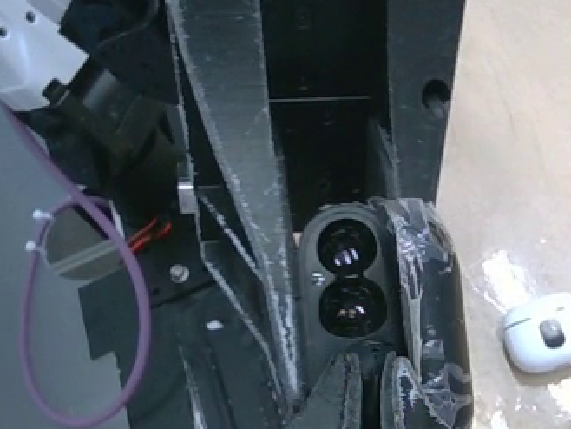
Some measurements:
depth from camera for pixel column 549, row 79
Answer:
about 0.515 meters
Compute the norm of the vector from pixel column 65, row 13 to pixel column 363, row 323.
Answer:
about 0.224 meters
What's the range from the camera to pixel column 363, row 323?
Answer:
about 0.161 meters
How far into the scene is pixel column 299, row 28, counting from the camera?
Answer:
about 0.189 meters
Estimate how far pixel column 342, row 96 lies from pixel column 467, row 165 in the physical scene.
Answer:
about 0.318 meters
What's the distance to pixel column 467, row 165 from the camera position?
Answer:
about 0.496 meters
